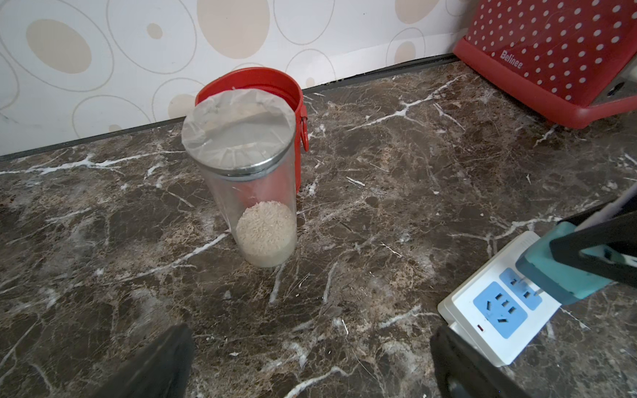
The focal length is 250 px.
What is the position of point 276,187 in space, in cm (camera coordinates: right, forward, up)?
(-2.9, 16.7, 0.7)

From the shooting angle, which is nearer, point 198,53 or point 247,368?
point 247,368

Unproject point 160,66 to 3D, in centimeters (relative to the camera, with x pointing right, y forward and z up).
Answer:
(-23.6, 35.8, 18.5)

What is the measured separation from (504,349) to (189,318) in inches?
10.89

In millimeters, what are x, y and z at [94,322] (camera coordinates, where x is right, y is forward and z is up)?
(-212, 223, -110)

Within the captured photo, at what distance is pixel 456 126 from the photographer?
1.307 feet

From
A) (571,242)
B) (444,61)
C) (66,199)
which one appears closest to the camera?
(571,242)

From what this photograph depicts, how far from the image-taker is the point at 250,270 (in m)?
0.258

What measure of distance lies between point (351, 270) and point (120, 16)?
16.17 inches

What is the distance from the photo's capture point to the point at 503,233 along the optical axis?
0.979 feet

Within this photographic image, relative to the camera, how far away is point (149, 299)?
23.7 centimetres

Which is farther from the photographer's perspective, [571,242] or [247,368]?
[247,368]

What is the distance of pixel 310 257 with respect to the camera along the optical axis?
10.62 inches

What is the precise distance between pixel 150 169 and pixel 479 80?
0.576 meters

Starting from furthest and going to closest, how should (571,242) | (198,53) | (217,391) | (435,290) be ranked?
1. (198,53)
2. (435,290)
3. (217,391)
4. (571,242)

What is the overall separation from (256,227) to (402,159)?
0.245 m

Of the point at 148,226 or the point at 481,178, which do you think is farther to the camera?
the point at 481,178

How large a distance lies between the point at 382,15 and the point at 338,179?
13.02 inches

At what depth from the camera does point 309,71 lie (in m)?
0.464

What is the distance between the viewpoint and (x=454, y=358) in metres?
0.082

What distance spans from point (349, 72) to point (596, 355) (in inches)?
19.36

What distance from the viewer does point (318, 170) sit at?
0.337 m

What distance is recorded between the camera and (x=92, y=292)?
0.777 feet
